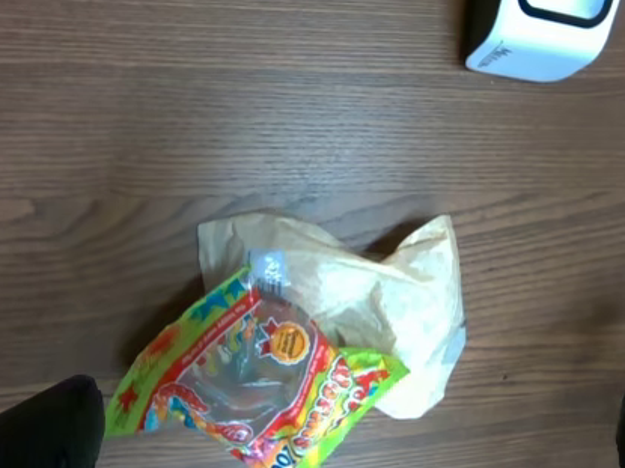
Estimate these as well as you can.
(1) Let me know the depth of the surface at (x=104, y=169).
Solution: 13.5 inches
(2) Quick check: how far is the spot @ (x=548, y=14) from the surface at (x=470, y=241)?
Solution: 6.9 inches
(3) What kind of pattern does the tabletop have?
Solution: It has a streaky wood grain pattern.
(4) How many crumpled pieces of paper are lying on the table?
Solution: Just one.
(5) Can you tell how far the spot @ (x=548, y=14) is from the camera?
Solution: 12.5 inches
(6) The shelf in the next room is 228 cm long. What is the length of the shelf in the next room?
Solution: The shelf in the next room is 228 cm long.
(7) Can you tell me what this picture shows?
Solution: A colourful, mostly see-through candy bag lies on a crumpled piece of brownish paper on a dark wooden table, with part of a white device at the top right.
